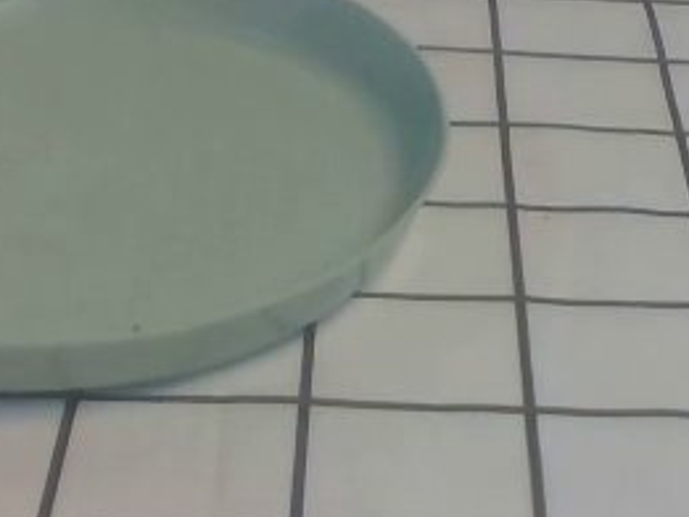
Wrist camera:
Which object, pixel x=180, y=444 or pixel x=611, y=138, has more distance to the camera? Pixel x=611, y=138
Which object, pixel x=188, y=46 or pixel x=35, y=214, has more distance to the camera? Pixel x=188, y=46
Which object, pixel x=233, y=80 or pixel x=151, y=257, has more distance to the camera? Pixel x=233, y=80
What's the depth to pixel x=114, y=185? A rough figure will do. 43 cm
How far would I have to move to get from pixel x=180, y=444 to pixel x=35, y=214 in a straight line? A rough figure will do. 10 cm
